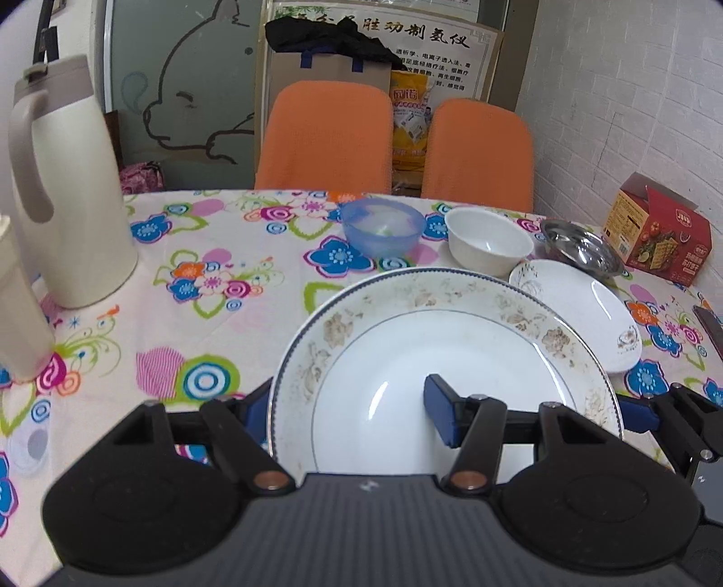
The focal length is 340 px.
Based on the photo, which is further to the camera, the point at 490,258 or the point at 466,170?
the point at 466,170

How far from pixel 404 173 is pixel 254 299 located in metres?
1.06

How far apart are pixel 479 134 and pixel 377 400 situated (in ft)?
3.18

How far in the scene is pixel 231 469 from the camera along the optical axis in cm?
6.3

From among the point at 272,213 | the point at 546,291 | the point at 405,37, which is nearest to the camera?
the point at 546,291

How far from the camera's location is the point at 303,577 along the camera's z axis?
1.42 inches

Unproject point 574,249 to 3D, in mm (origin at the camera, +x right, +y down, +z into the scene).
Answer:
(311, -79, 452)

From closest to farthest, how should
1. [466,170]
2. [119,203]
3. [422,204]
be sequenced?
[119,203]
[422,204]
[466,170]

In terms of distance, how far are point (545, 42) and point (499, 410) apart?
4.886ft

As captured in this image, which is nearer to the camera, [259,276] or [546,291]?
[259,276]

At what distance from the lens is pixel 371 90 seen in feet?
2.61

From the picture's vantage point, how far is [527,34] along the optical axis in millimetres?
983

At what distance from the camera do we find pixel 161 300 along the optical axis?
0.29 metres

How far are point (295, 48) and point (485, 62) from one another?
778 millimetres

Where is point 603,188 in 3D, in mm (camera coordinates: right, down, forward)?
(685, -331, 789)

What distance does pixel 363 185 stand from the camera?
2.899ft

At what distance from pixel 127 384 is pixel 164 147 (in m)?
1.50

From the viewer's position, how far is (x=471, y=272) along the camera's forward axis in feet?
0.60

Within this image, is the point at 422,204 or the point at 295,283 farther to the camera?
the point at 422,204

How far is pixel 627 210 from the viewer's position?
491mm

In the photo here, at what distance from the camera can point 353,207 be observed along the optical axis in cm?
39.9

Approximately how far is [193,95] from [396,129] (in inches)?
35.79

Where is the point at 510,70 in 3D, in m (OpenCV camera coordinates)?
(0.593, -0.992, 1.116)
